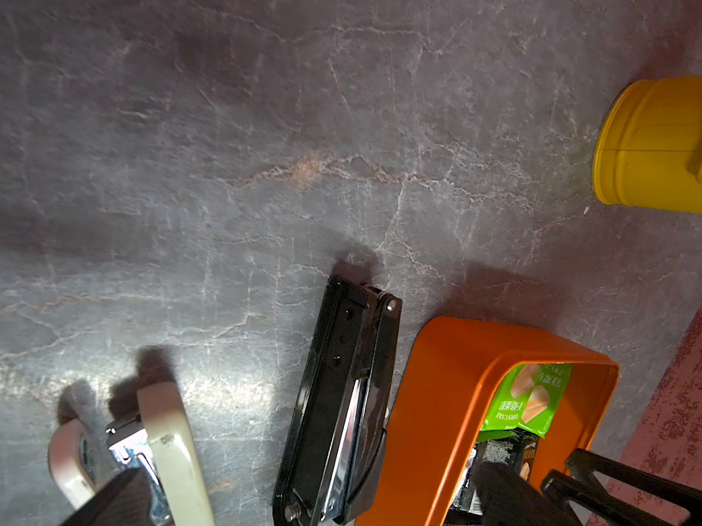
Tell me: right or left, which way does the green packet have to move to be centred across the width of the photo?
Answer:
Left.
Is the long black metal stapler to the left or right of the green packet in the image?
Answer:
Left.
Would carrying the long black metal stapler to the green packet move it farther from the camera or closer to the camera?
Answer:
Farther.
